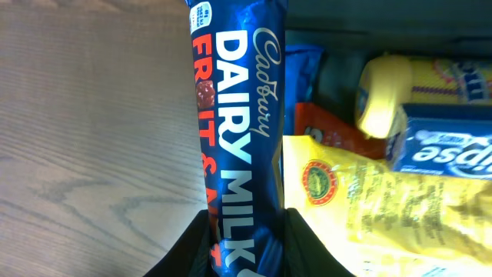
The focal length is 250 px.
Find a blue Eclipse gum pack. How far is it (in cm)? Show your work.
Location: (440, 141)
Edges: (439, 174), (440, 105)
Apparent size = √((440 - 439)² + (174 - 105)²) = 69 px
True size ≈ 3.7 cm
Distance = focal length × true size / apparent size = 250 × 3.7 / 69 = 13.4 cm
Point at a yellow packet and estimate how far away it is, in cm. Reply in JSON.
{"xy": [398, 223], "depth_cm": 15.1}
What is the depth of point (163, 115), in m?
0.25
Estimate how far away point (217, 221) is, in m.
0.08
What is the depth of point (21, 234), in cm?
33.5
